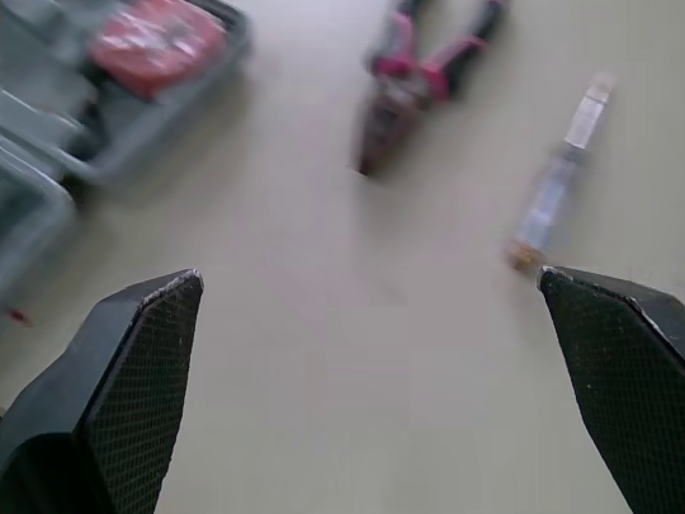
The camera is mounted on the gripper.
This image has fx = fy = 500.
The distance between the camera and point <61, 61> comes out to 0.249m.
From where the picture was taken, point <593, 396> is about 0.085m away.
In camera coordinates, point <76, 90> has a depth of 0.241m.
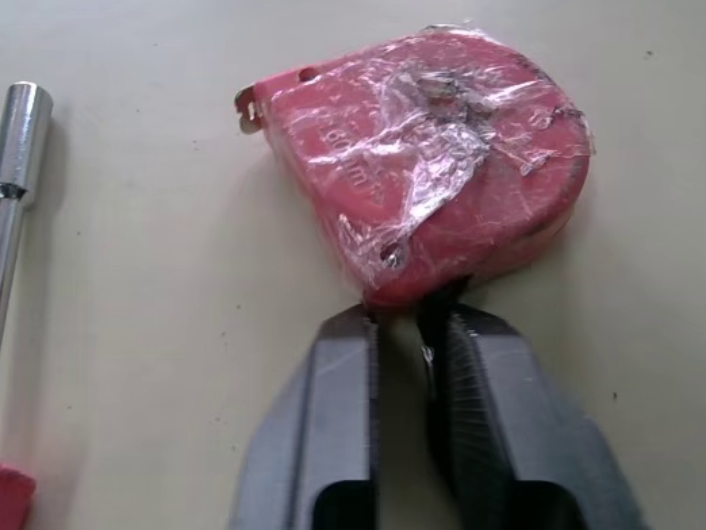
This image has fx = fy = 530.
The distance between the camera and point <376, 104> comes out to 0.106m.
From where the picture was taken, point <327, 434> is about 0.063m away.
In camera coordinates, point <206, 246> has a depth of 0.110m.
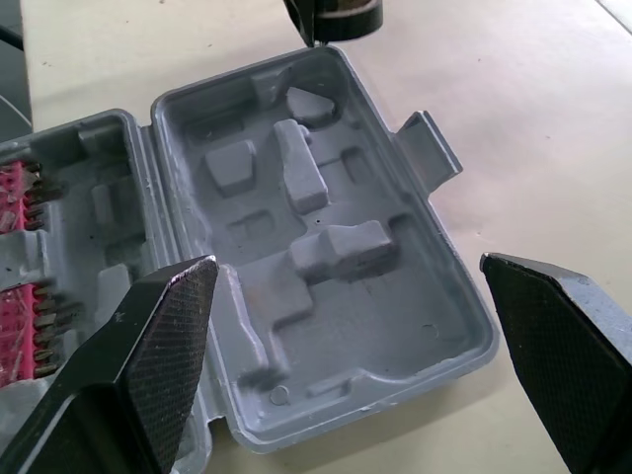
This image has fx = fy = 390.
The distance between the camera and point <559, 243> comes out to 0.196m.
From where the picture was taken, point <598, 303> is about 0.067m away.
In camera coordinates, point <268, 122> has a depth of 0.230m.
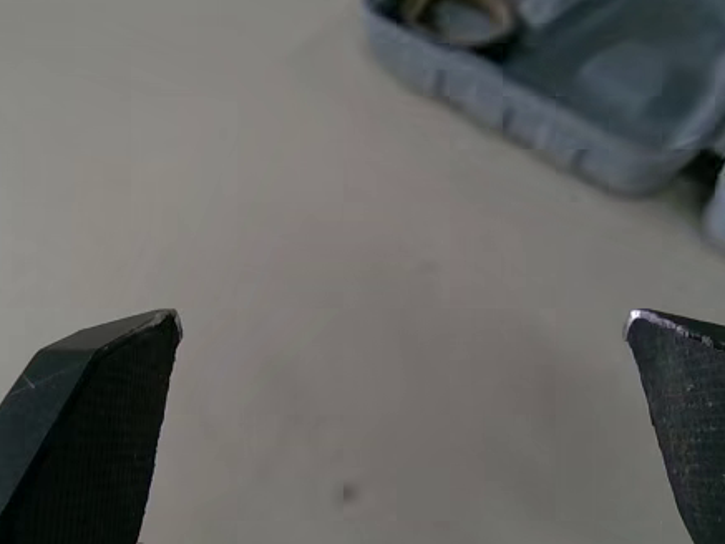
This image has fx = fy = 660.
The distance between the camera and point <335, 516> comes out to 0.134m.
From where the picture was taken, point <694, 183> is about 0.201m away.
In camera coordinates, point <342, 541> has a depth of 0.130m.
